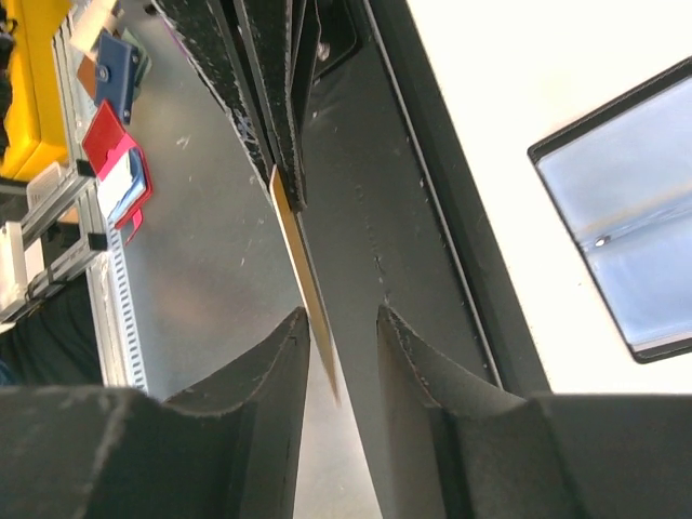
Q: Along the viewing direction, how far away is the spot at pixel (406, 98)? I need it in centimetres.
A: Approx. 35.5 cm
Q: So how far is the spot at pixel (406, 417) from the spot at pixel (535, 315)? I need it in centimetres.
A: Approx. 25.2 cm
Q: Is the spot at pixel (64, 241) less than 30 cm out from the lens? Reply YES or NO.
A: NO
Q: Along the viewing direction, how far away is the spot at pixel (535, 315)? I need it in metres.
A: Approx. 0.294 m
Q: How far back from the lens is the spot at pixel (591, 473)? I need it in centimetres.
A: Approx. 3.0 cm
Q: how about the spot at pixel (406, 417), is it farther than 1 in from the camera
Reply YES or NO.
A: YES
